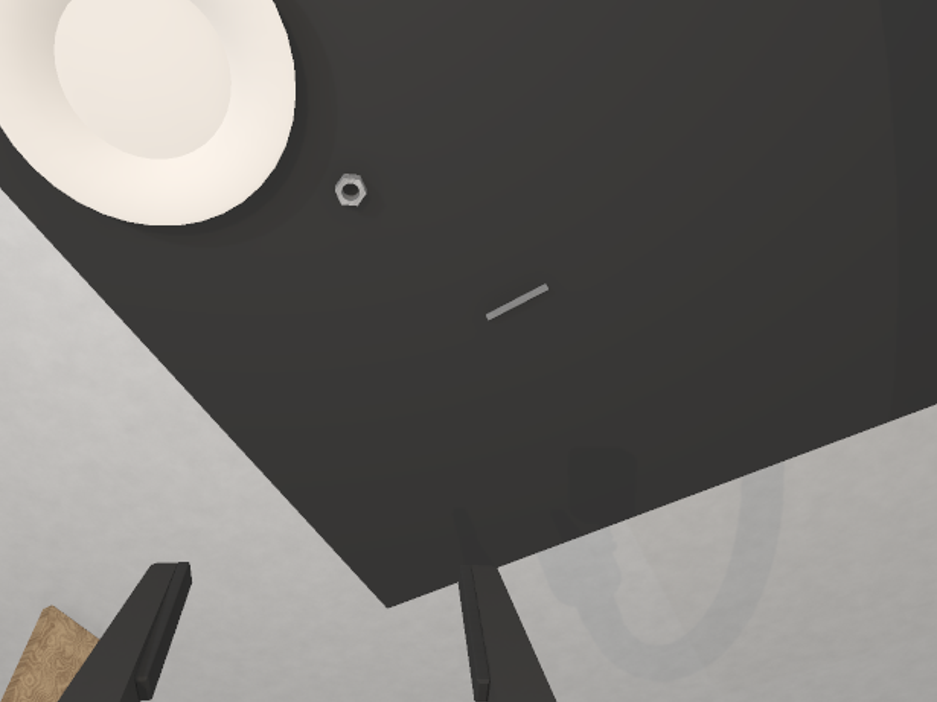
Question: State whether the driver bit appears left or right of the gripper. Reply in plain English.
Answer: Easy: right.

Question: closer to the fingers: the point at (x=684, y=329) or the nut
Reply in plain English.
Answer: Nearer: the nut

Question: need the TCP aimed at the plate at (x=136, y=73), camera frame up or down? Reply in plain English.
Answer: Up, toward the plate.

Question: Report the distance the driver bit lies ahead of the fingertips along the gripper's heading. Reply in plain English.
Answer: 0.310 metres from the fingertips.

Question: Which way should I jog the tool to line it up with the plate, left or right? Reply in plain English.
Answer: For the plate, it's left.

